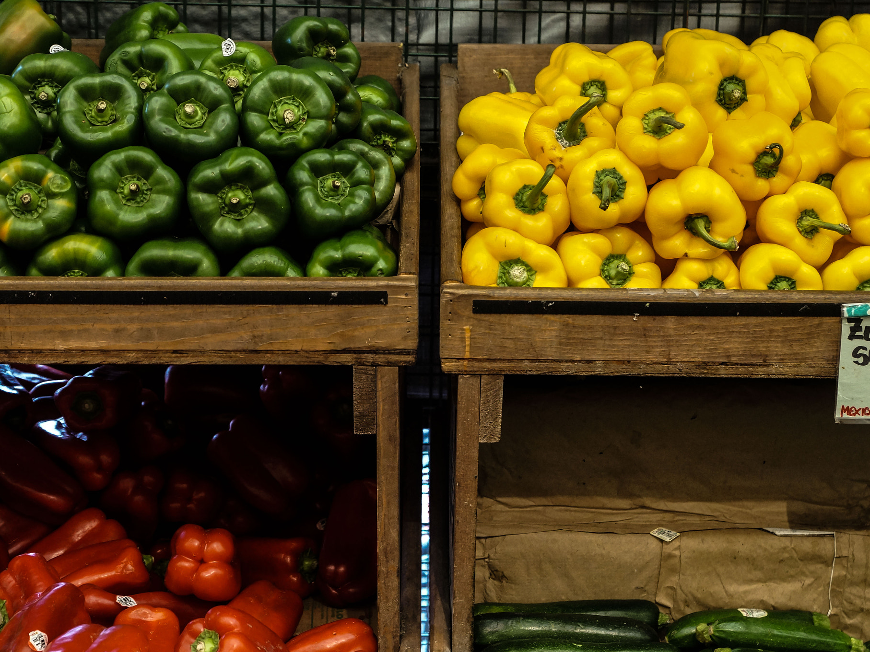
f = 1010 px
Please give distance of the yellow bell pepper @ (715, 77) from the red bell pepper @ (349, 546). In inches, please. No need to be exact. 21
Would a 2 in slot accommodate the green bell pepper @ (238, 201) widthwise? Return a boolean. false
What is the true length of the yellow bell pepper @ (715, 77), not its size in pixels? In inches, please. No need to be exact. 4
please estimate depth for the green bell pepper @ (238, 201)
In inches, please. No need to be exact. 32
